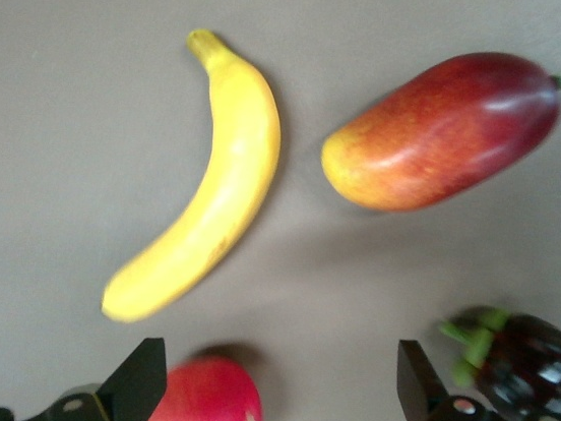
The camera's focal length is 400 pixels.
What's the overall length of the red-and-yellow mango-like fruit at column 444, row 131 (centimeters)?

11.7 cm.

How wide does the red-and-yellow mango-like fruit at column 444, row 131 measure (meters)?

0.060 m.

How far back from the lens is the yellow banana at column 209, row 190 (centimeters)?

22.0 cm.

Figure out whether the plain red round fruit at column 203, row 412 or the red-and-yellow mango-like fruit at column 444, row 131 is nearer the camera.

The red-and-yellow mango-like fruit.

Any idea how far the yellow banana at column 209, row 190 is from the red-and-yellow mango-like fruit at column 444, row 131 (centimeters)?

12.7 cm.

